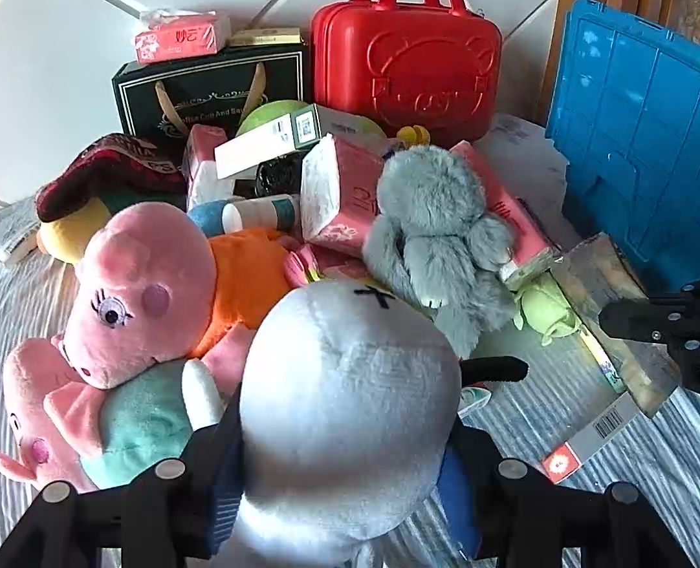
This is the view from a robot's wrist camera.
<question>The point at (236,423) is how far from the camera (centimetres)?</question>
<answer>9.3 centimetres.</answer>
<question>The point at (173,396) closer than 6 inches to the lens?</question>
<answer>Nope.</answer>
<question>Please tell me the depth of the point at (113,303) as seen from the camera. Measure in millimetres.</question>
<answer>About 194 millimetres.</answer>
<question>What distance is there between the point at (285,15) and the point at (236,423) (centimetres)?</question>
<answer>~68.9 centimetres</answer>
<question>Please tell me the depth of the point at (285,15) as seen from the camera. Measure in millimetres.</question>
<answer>I'd say 563 millimetres.</answer>
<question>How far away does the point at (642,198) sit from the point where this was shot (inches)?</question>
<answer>Looks like 12.8 inches.</answer>
